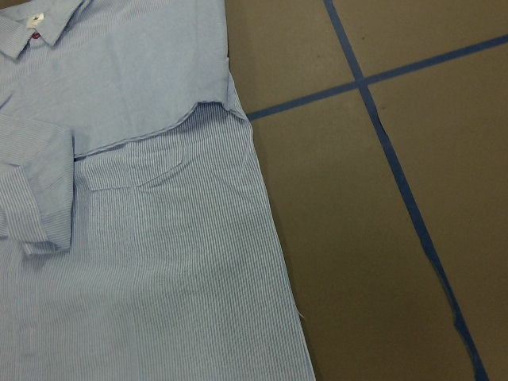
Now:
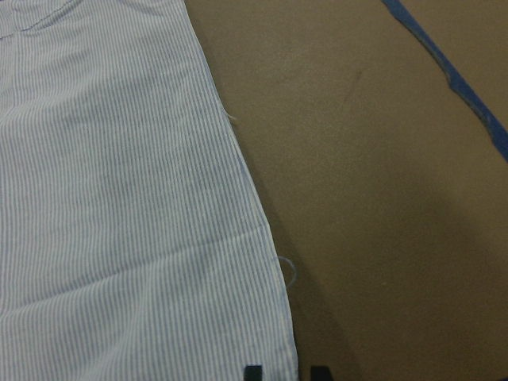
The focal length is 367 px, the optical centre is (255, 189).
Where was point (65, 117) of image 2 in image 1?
[178, 284]
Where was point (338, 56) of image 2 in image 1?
[382, 278]
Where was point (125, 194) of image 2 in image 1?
[224, 362]
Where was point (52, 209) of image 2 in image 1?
[172, 362]
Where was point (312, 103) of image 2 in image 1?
[360, 315]
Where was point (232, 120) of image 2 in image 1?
[301, 318]
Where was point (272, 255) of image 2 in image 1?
out of view
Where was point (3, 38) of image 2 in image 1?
[121, 189]
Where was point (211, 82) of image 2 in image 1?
[287, 278]
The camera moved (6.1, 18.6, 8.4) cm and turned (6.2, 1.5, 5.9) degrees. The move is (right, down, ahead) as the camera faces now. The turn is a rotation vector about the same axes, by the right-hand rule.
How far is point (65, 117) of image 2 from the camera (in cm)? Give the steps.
Match in image 1: (178, 284)
Lens distortion: small
Without the rotation = (178, 284) rotated by (-6.2, -1.5, -5.9) degrees = (178, 337)
Parallax in y = 337 - 117 = 220 px
Pixels from centre = 337 - 189 = 148 px
Depth = (focal length * move down - pixels from centre * move ahead) / parallax = (367 * 18.6 - 148 * 8.4) / 220 = (6826.2 - 1243.2) / 220 = 5583 / 220 = 25.4 cm
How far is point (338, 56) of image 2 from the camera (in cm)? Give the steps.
Match in image 1: (382, 278)
Lens distortion: small
Without the rotation = (382, 278) rotated by (-6.2, -1.5, -5.9) degrees = (386, 307)
Parallax in y = 307 - 56 = 251 px
Pixels from centre = 307 - 189 = 118 px
Depth = (focal length * move down - pixels from centre * move ahead) / parallax = (367 * 18.6 - 118 * 8.4) / 251 = (6826.2 - 991.2) / 251 = 5835 / 251 = 23.2 cm
